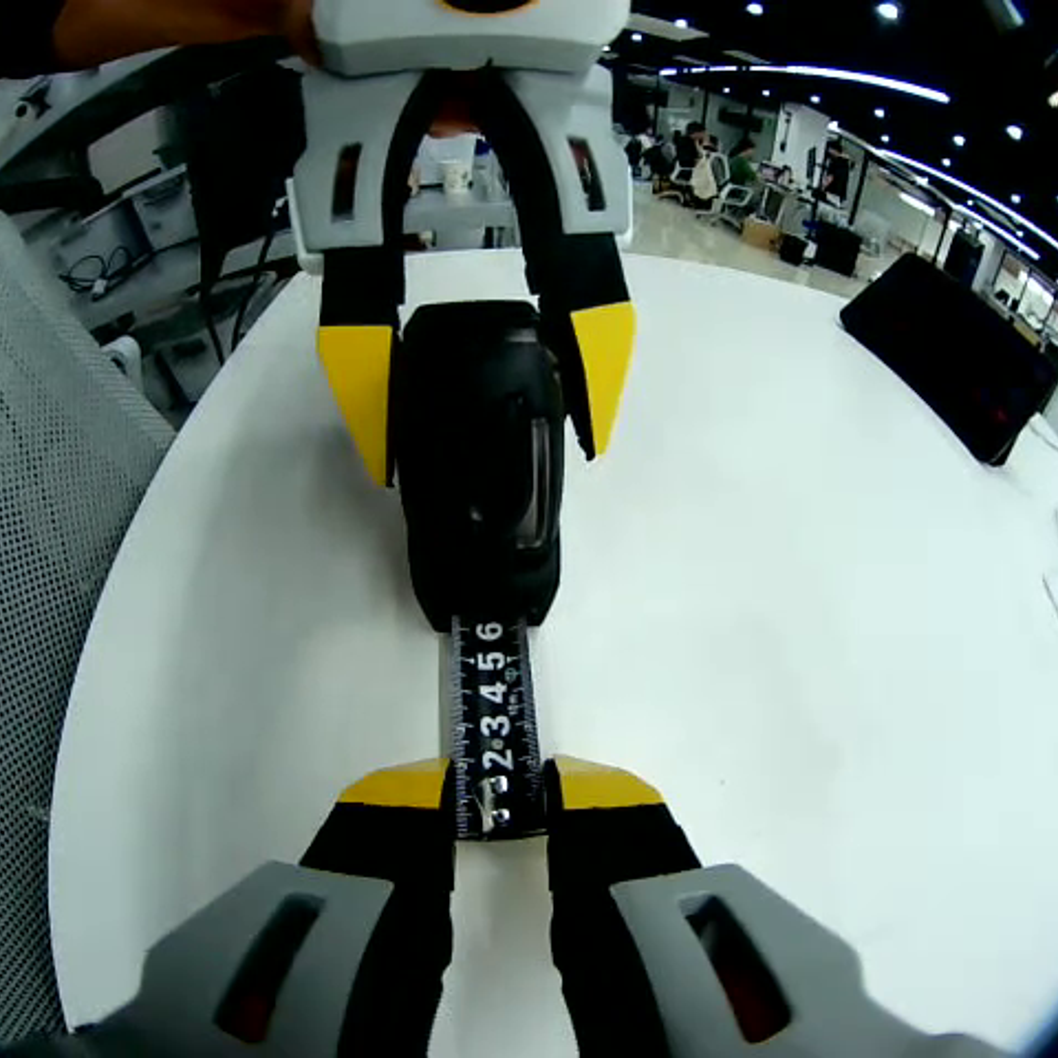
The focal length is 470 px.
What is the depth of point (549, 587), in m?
0.133
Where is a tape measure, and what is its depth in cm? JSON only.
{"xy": [497, 761], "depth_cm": 11.6}
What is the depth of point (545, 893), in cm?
10.0
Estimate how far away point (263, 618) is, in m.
0.154
